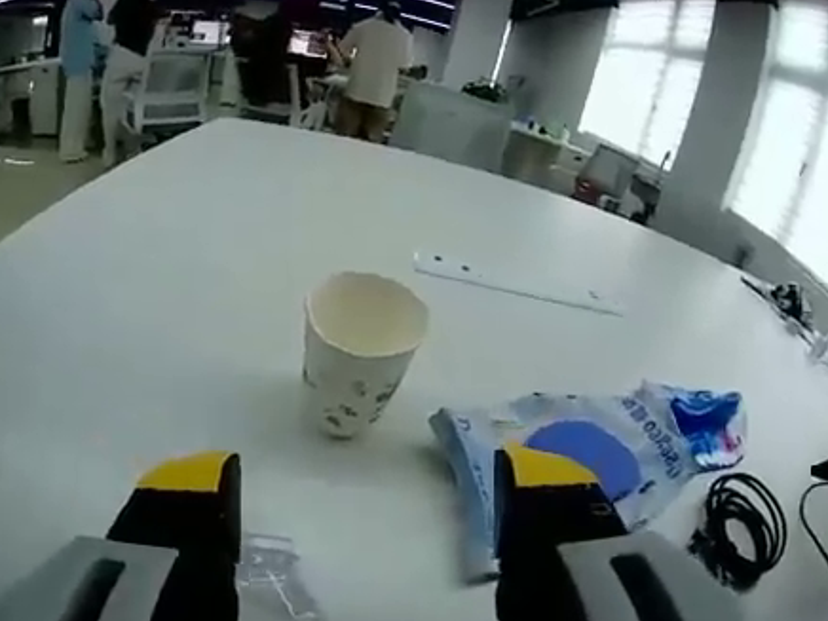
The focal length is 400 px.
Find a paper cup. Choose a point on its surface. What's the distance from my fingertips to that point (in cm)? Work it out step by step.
Where the fingertips would meet: at (361, 433), depth ≈ 12.4 cm
Paper cup: at (365, 321), depth ≈ 23.6 cm
Ahead = object depth - fingertip depth = 23.6 - 12.4 = 11.2 cm
Right of the fingertips ≈ 0.1 cm
Down from the fingertips ≈ -2.5 cm
Straight-line distance = sqrt(ahead^2 + right^2 + down^2) = sqrt(11.2^2 + 0.1^2 + (-2.5)^2) = 11.5 cm
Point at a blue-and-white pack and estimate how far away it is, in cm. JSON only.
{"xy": [648, 439], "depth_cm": 24.6}
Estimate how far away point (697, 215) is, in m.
2.13
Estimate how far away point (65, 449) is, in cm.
16.1
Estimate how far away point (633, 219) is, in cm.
248.6
